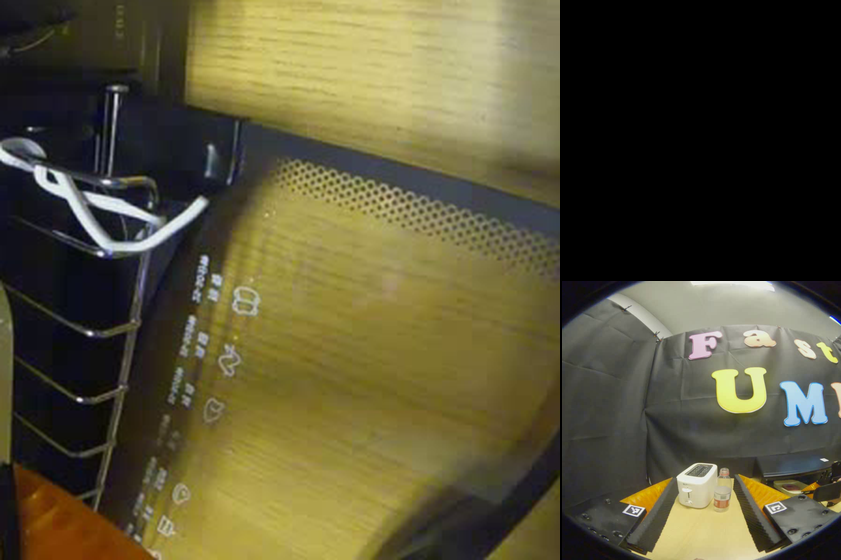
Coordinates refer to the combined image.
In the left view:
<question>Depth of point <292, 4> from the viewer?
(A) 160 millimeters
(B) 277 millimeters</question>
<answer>(A)</answer>
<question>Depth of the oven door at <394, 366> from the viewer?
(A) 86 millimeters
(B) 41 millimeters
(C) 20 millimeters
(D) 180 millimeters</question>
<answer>(D)</answer>
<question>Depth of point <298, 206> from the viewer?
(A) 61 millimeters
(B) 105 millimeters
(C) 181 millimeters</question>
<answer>(C)</answer>
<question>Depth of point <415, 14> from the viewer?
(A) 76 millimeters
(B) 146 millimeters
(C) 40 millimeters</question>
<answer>(B)</answer>
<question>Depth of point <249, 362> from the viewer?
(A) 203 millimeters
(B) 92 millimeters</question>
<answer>(A)</answer>
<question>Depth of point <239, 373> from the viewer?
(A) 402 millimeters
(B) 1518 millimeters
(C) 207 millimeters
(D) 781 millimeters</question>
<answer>(C)</answer>
